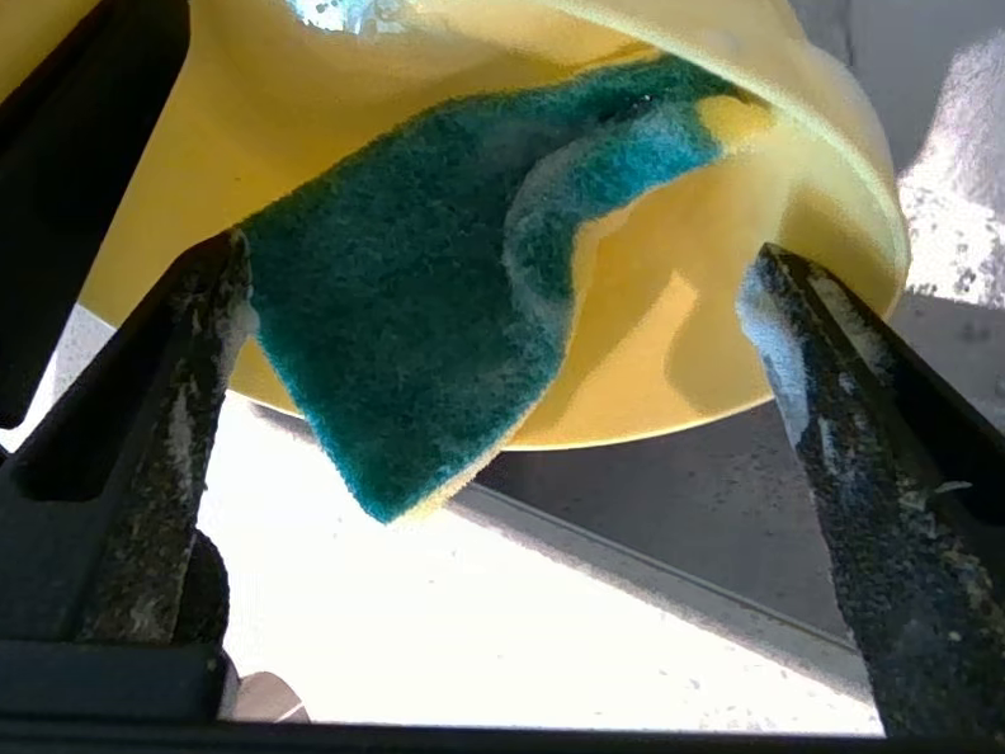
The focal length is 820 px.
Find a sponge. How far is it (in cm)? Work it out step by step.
Location: (411, 253)
Edge pixels: (289, 394), (709, 132)
Span in the image = sqrt((709 - 289)^2 + (394 - 132)^2) = 495 px
Physical span: about 7.3 cm
Depth = focal length * physical span / span in the image = 820 * 7.3 / 495 = 12.1 cm
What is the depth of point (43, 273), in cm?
10.8
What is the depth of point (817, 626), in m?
0.218
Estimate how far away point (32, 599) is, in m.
0.061
